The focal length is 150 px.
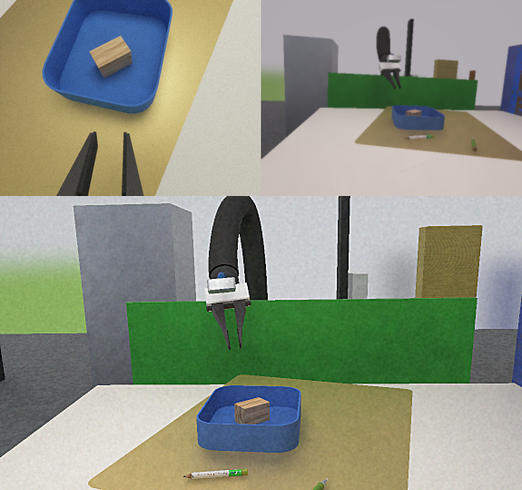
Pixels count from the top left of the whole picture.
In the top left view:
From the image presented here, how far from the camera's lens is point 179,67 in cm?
24.5

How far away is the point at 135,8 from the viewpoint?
0.268 m

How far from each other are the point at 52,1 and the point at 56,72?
0.603 feet

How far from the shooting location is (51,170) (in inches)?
8.25

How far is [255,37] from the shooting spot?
10.01 inches

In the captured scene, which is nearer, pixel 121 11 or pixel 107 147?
pixel 107 147

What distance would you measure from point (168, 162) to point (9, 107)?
267 millimetres

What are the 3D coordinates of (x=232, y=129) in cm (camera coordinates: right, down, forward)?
(14.7, 4.6, 21.1)

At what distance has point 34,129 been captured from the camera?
0.750 feet

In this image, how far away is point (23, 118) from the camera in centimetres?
23.5

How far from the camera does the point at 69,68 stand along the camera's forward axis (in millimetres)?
254

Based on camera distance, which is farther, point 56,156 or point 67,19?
point 67,19

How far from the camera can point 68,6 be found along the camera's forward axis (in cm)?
30.2

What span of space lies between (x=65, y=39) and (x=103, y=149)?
0.613 ft

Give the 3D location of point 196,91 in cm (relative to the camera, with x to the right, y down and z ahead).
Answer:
(10.4, -1.1, 23.1)

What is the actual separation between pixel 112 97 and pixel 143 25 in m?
0.148

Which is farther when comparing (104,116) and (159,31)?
(159,31)
